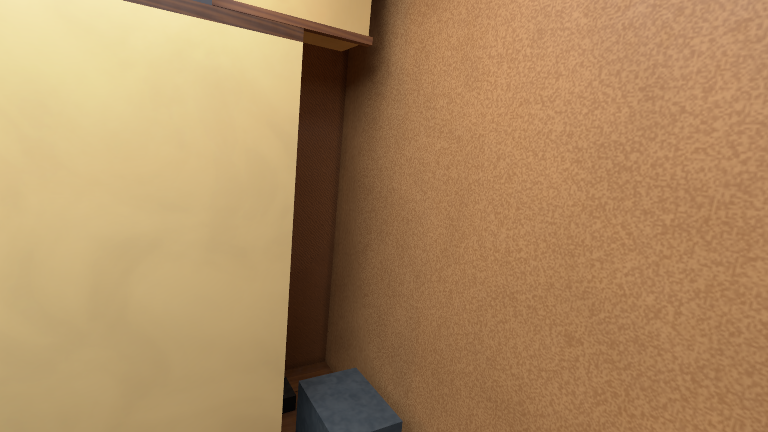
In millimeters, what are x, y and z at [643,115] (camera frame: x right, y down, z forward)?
(556, -215, 836)

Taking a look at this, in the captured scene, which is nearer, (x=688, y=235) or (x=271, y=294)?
(x=688, y=235)

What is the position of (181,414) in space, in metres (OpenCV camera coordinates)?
(-0.632, 0.619, 1.217)

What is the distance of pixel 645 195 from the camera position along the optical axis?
0.833 m

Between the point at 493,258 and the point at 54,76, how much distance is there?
1.232m

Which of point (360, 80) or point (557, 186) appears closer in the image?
point (557, 186)

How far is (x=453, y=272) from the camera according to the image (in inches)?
53.43

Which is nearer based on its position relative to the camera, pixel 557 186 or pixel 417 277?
pixel 557 186

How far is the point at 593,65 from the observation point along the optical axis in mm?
928

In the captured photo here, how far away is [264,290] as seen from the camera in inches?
50.28

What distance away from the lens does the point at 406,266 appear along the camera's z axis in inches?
63.09

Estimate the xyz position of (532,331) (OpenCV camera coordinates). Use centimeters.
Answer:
(41.1, 32.0, 108.0)

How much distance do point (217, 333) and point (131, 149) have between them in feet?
1.957

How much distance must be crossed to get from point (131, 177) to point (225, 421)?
0.840 meters

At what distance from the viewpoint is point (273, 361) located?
1.343 meters

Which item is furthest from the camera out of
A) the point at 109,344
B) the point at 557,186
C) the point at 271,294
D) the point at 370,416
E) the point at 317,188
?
the point at 317,188

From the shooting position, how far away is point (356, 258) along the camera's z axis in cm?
198.4

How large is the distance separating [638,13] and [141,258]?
53.53 inches

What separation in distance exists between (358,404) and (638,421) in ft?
3.391

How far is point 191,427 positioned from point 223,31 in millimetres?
1204

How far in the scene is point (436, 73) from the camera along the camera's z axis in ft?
4.686

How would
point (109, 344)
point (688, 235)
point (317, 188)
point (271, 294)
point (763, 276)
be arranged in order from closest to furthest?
point (763, 276) < point (688, 235) < point (109, 344) < point (271, 294) < point (317, 188)

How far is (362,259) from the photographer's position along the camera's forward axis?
1.929 meters
